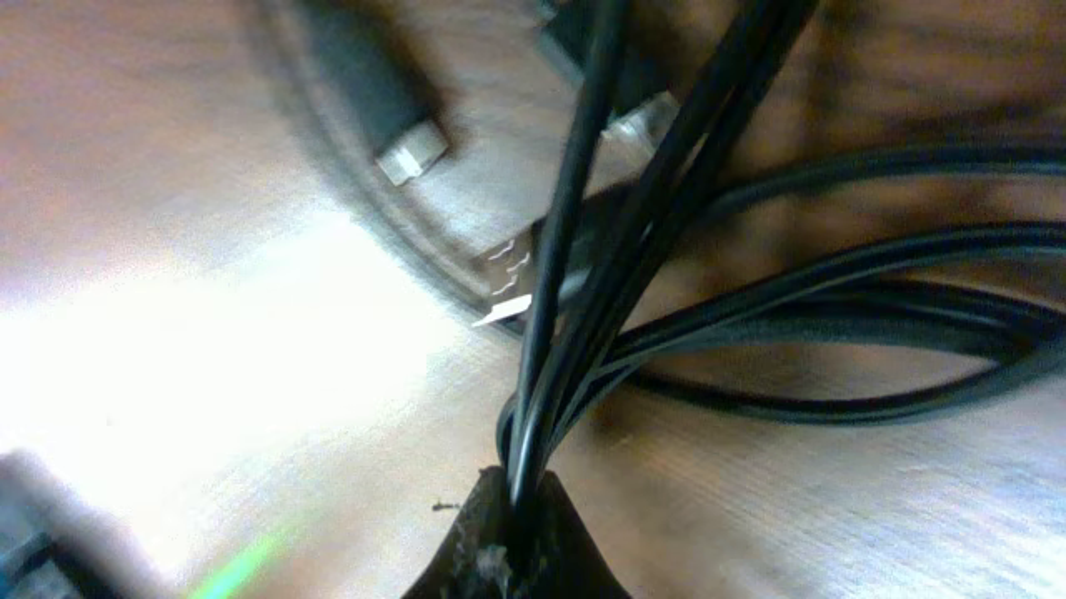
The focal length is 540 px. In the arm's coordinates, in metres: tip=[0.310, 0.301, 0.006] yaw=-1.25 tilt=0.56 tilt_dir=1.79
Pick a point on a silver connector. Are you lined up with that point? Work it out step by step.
Silver connector: at (420, 147)
Spot straight below the gripper: (569, 449)
Gap right in the picture ≈ -0.032 m
Gap up in the picture ≈ 0.057 m
Picture right, in the arm's axes = (cos(yaw), sin(yaw)) = (cos(-1.25), sin(-1.25)) = (0.315, -0.949)
Picture up, in the arm's axes = (-sin(yaw), cos(yaw)) = (0.949, 0.315)
Move = gap right × picture right + gap up × picture up = -0.032 × (0.315, -0.949) + 0.057 × (0.949, 0.315) = (0.044, 0.048) m
Target = tip + move = (0.310, 0.301) + (0.044, 0.048) = (0.354, 0.349) m
Length of the move = √(0.044² + 0.048²) = 0.065 m
Lined up (within 0.02 m)? 0.065 ≥ 0.02, so no
